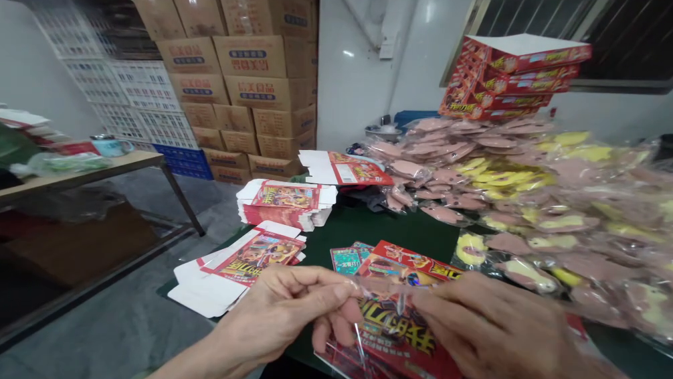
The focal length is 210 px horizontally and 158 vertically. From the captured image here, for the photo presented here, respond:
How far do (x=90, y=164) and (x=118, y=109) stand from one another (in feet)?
6.861

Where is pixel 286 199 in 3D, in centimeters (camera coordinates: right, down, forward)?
(-12.0, 3.1, 49.5)

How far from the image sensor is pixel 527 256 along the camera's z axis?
18.20 inches

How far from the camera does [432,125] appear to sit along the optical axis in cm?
70.5

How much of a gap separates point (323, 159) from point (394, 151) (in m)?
0.250

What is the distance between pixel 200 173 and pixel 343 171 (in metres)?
2.333

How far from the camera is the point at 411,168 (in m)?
0.720

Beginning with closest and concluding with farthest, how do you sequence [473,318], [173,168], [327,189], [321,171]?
[473,318]
[327,189]
[321,171]
[173,168]

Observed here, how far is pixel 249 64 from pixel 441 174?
57.82 inches

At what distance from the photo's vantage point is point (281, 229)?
475 millimetres

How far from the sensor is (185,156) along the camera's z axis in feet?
7.562

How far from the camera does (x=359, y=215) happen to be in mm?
618

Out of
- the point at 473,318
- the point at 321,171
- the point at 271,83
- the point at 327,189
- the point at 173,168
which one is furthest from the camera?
the point at 173,168

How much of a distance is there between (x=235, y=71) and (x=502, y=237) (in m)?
1.809

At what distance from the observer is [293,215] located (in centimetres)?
48.5

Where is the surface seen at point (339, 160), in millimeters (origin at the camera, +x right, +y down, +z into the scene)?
(7, -144, 808)

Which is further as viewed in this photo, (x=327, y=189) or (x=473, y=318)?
(x=327, y=189)

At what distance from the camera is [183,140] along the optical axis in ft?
6.950

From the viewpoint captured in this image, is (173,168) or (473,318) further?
(173,168)

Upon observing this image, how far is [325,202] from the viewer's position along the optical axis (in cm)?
50.1

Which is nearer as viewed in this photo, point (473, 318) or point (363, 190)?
point (473, 318)

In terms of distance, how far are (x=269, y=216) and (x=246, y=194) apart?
0.293 ft

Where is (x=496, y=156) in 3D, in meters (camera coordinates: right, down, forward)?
(0.475, -0.129, 0.671)
